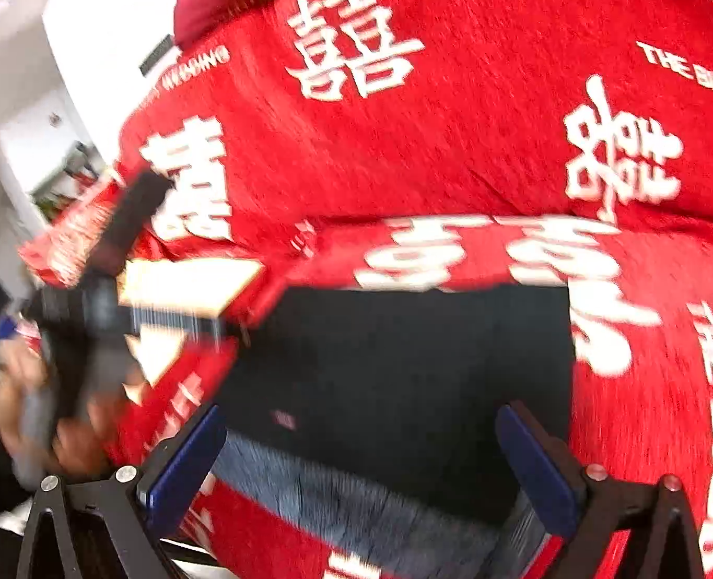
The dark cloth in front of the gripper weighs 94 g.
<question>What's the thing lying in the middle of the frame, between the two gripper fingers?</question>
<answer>It's a dark piece of cloth with a greyish, fuzzy-looking strip along its lower edge.</answer>
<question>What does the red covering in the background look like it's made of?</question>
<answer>It looks like a soft, plush fabric.</answer>
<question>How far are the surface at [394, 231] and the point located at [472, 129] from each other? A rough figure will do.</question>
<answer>0.21 m</answer>
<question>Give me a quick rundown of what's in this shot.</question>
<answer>A gripper is reaching toward a dark cloth spread on red fabric with white Chinese characters, with a blurry hand holding a black and grey device on the left.</answer>
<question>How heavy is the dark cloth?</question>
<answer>94 g.</answer>
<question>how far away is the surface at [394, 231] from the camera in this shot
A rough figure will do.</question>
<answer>0.52 m</answer>
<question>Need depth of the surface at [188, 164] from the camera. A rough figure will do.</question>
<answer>0.70 m</answer>
